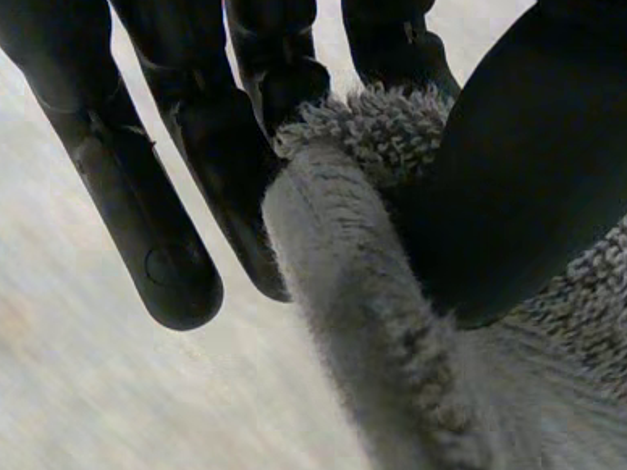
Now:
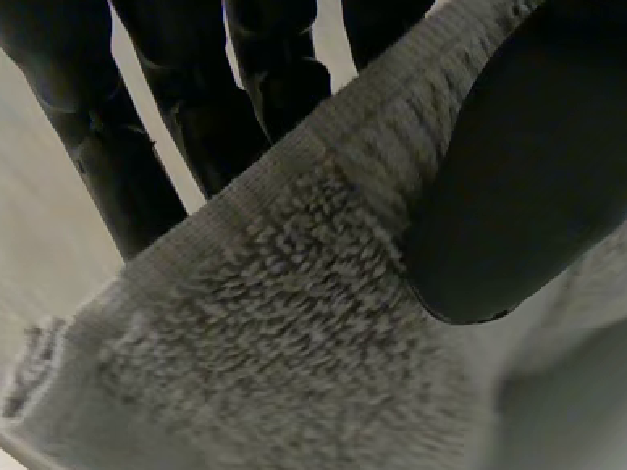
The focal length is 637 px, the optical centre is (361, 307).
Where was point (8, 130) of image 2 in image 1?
out of view
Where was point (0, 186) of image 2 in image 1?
out of view
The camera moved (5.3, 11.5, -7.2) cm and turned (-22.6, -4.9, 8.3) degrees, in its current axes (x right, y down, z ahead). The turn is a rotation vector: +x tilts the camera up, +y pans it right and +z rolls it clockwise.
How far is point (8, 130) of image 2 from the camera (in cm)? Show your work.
In image 1: out of view, so can't triangulate
Estimated depth ≈ 59.1 cm
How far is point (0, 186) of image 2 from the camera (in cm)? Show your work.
In image 1: out of view, so can't triangulate
Estimated depth ≈ 59.8 cm
